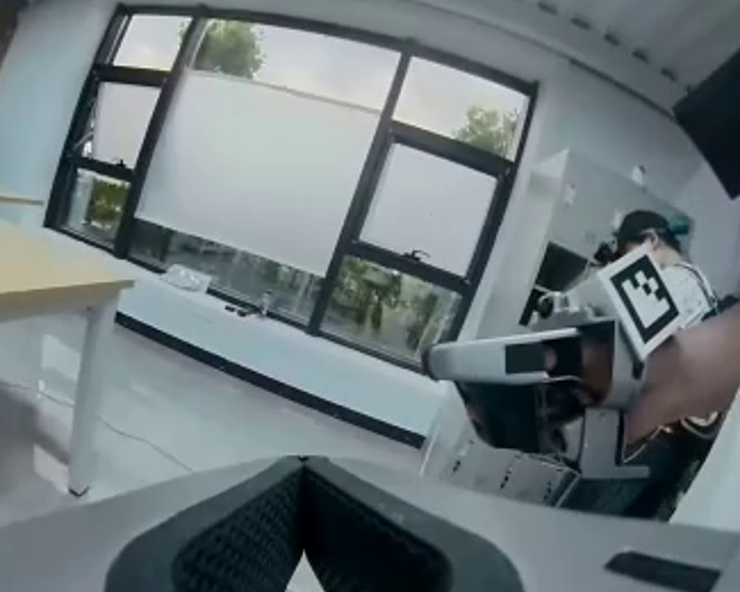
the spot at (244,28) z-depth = 2.40 meters
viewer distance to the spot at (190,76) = 2.37 meters
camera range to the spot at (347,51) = 2.50 meters
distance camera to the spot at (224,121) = 2.43 meters
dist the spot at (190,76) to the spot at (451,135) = 2.22 meters
